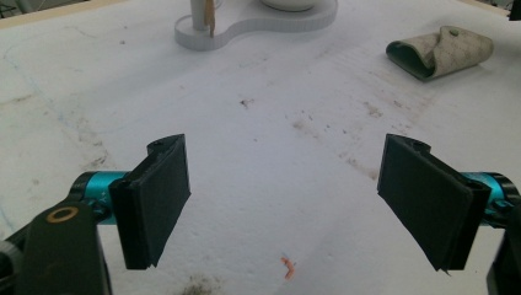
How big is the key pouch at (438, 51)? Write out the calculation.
Actual size ≈ 11.1 cm
Edges: (398, 64), (487, 37)
Size in the image = √((487 − 398)² + (64 − 37)²) = 93 px
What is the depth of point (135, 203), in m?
0.07
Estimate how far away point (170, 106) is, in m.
0.22
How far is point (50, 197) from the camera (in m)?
0.16
